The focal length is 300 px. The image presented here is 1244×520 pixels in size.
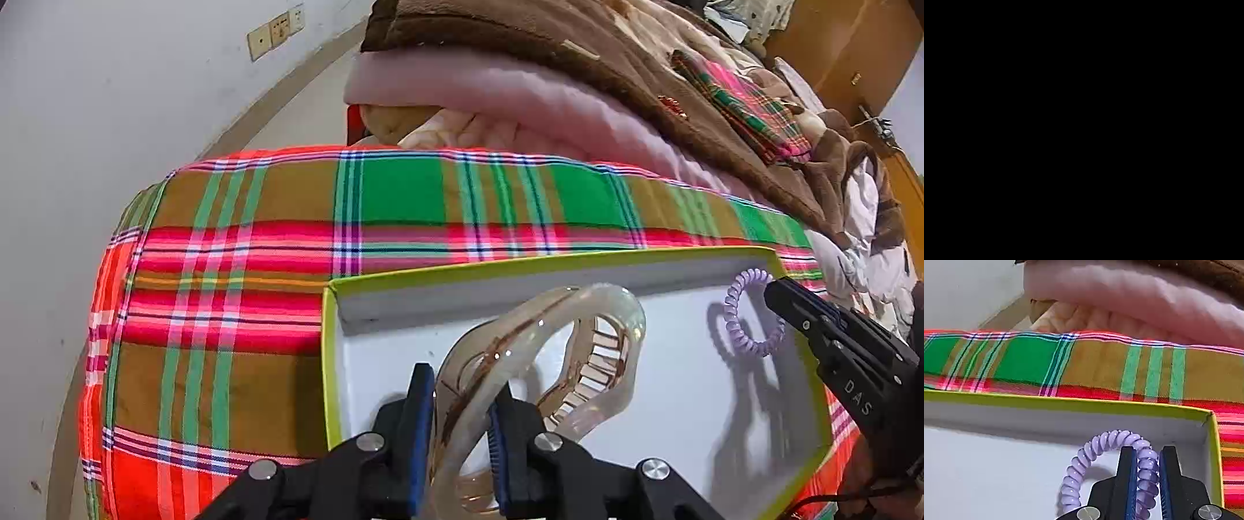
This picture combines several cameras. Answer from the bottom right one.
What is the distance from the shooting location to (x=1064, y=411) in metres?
0.159

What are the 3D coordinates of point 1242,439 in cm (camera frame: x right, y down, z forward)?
(8.9, 2.9, 14.8)

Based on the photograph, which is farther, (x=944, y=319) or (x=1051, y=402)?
(x=944, y=319)

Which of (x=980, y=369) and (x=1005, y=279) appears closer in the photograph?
(x=980, y=369)

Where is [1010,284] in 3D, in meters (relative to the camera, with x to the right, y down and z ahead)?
(-0.295, -0.397, 1.064)

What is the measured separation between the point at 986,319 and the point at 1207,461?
1061 mm

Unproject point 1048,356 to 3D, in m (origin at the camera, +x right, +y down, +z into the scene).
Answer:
(-0.027, -0.025, 0.223)

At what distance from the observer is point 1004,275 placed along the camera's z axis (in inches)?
40.51

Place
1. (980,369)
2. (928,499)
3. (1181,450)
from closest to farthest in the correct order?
(1181,450) → (928,499) → (980,369)

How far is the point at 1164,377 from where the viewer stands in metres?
0.187

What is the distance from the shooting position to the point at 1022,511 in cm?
15.2

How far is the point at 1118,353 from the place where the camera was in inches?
8.14

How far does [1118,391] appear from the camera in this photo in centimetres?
18.9

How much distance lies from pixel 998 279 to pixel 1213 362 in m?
1.004

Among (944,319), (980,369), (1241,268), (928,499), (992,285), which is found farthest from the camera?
(992,285)

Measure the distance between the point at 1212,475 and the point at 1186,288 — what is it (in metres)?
0.230

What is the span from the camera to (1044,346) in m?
0.230

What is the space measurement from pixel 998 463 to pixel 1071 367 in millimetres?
84

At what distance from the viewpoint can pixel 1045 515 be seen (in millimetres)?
148

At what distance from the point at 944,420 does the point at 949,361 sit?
7.2 cm

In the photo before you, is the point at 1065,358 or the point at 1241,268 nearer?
the point at 1065,358

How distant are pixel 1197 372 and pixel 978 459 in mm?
155

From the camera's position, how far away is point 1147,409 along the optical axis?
141mm
